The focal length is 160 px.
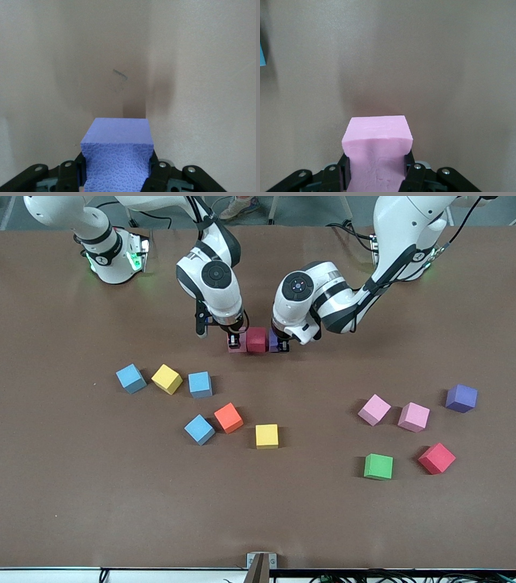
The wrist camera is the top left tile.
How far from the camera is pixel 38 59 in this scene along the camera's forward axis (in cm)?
20.0

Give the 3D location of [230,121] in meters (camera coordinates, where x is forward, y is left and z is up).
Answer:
(0.174, -0.115, -0.026)

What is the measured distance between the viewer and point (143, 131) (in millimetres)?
146

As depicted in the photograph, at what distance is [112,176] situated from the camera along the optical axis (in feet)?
0.42

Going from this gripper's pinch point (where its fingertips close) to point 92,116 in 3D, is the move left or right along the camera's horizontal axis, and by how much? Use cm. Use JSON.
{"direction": "left", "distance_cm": 3.8}

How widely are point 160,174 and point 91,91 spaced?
13.0 centimetres

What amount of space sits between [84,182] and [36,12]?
0.20 metres

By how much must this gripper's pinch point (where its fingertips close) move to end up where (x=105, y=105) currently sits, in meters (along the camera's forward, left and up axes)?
(0.033, 0.020, 0.052)

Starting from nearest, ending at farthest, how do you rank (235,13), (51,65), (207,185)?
(207,185) < (235,13) < (51,65)

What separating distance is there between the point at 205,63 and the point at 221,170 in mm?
132

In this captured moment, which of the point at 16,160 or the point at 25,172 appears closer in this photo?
the point at 25,172

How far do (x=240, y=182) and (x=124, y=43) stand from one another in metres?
0.22

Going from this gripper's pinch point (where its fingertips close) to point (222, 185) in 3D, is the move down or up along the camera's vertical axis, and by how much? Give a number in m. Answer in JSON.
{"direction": "down", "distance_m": 0.048}

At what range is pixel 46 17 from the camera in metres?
0.19

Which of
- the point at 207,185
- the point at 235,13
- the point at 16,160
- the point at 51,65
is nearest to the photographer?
the point at 207,185

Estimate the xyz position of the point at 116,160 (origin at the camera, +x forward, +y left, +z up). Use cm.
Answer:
(12.7, 1.0, -5.2)

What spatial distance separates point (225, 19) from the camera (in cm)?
15.4

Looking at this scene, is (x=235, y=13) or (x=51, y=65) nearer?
(x=235, y=13)

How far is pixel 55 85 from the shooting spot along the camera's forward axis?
204 mm

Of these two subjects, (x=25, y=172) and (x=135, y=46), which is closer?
(x=25, y=172)

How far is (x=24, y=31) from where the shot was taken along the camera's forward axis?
0.20m

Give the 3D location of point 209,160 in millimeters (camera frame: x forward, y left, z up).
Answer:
(188, -99, -78)

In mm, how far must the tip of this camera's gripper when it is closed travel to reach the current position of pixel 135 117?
51

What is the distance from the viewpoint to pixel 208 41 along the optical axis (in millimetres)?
161

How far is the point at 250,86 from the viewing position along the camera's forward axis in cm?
16.3

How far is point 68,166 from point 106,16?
0.511 feet

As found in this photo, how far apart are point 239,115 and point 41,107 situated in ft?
0.82
